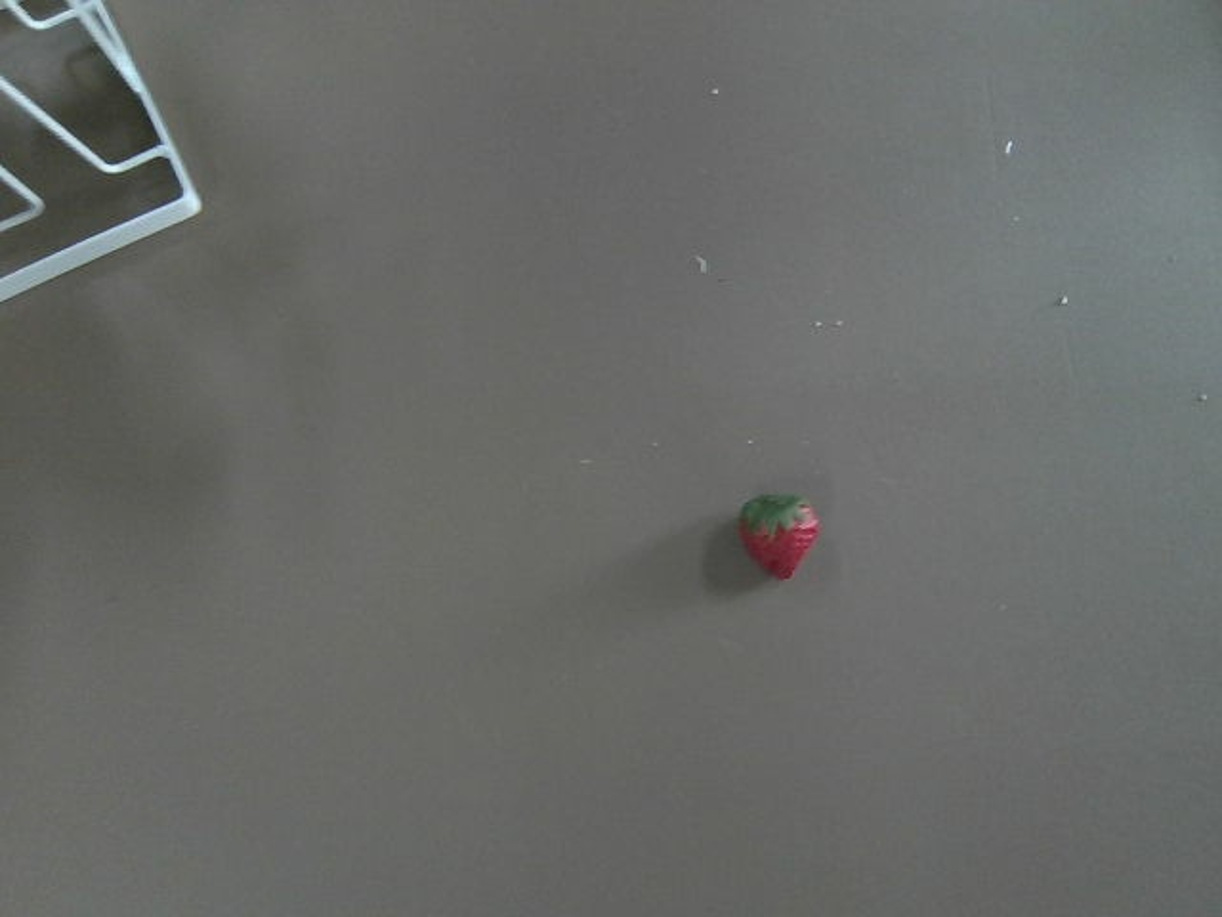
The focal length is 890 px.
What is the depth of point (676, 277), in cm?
40.6
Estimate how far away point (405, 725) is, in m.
0.365
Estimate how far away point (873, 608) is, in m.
0.391
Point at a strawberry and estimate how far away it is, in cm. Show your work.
Location: (778, 524)
Opposite edges: (752, 556), (806, 502)
Size in the image = sqrt((806 - 752)**2 + (556 - 502)**2) = 76 px
Physical size ~ 3.2 cm
Distance = focal length * physical size / size in the image = 890 * 3.2 / 76 = 37.5 cm
